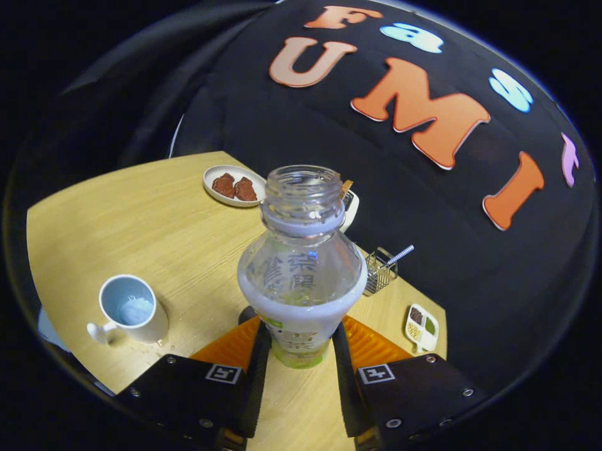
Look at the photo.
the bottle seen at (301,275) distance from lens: 0.077 m.
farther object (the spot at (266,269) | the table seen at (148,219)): The table seen at (148,219).
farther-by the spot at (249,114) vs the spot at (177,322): 0.451 m.
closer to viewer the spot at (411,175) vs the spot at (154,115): The spot at (411,175).
